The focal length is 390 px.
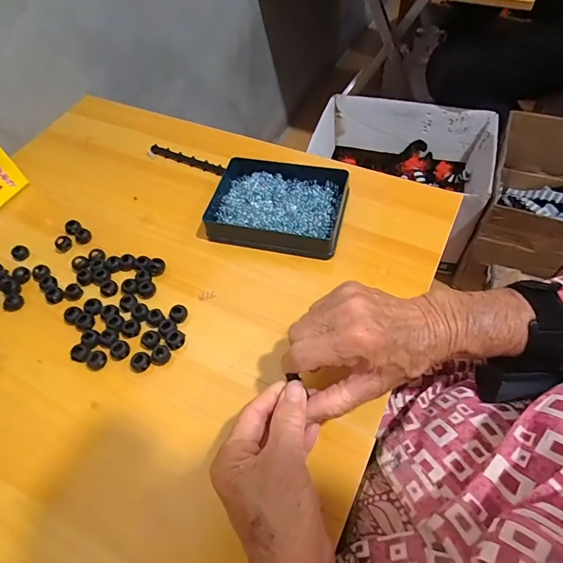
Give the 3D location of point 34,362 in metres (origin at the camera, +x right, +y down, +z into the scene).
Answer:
(-0.241, 0.079, 0.379)

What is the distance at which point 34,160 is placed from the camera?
553mm

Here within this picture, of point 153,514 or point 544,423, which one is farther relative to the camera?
point 153,514

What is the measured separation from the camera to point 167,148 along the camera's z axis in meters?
0.532

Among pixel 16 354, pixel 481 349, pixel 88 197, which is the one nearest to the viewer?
pixel 481 349

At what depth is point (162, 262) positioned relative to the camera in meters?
0.419

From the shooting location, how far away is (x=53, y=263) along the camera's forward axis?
448 millimetres

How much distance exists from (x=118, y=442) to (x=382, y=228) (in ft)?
1.100

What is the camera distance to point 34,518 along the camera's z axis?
1.000 ft

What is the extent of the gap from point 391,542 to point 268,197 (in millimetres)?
339

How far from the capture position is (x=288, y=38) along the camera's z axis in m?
1.548

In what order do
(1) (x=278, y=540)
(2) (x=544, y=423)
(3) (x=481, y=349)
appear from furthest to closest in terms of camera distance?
(3) (x=481, y=349)
(2) (x=544, y=423)
(1) (x=278, y=540)

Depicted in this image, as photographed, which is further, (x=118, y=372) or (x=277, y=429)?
(x=118, y=372)

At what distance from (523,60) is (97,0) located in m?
0.818

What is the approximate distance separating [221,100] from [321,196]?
63.2 centimetres

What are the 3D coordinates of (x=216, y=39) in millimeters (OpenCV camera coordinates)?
(-144, -540, 865)

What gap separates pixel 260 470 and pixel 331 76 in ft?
5.895

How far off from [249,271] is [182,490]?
0.697 ft

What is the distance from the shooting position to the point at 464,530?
8.48 inches

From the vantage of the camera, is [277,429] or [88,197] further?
[88,197]

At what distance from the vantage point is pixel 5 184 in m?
0.499

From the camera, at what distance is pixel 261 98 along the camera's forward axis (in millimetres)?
1092

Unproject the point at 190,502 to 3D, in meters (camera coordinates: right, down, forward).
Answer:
(-0.071, 0.172, 0.302)
